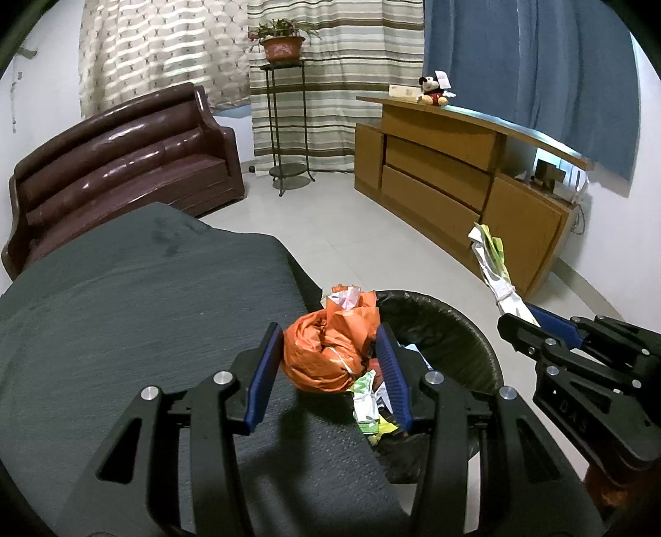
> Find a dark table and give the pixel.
(124, 322)
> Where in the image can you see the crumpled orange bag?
(326, 351)
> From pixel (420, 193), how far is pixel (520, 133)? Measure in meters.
0.64
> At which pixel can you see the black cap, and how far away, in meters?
not in the image
